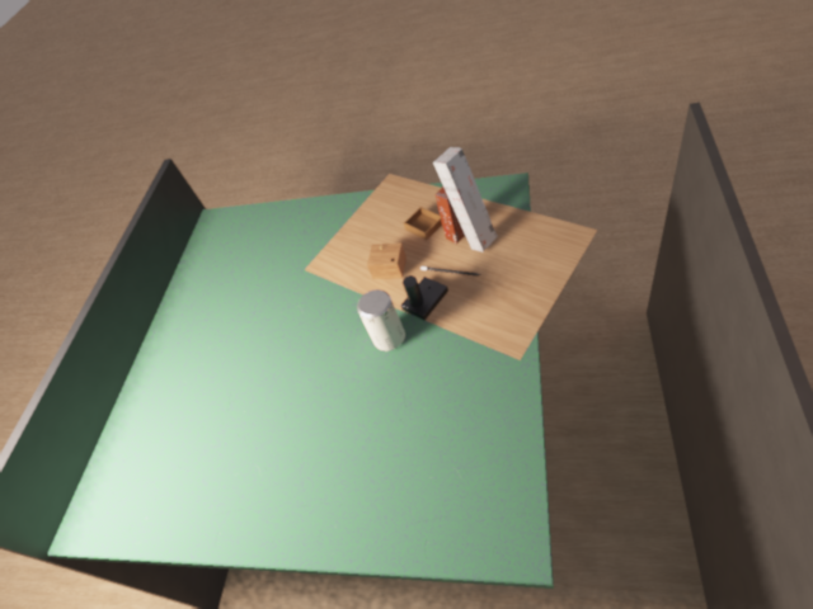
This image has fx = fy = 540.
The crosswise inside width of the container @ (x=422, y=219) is 5.8 cm.
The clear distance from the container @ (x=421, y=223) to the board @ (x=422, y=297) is 12.1 cm.
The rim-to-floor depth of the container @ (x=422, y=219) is 1.9 cm.
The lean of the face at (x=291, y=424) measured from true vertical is 90°.
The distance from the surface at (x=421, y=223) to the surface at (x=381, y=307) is 35.2 cm.
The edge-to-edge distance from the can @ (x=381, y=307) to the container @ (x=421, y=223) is 23.7 cm.
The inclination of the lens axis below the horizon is 51°.
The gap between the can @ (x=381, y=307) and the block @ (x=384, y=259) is 12.2 cm.
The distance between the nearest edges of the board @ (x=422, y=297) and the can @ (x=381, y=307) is 3.6 cm.
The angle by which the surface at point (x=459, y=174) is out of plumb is 15°.
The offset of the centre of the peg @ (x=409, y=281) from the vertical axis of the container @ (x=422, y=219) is 23.4 cm.
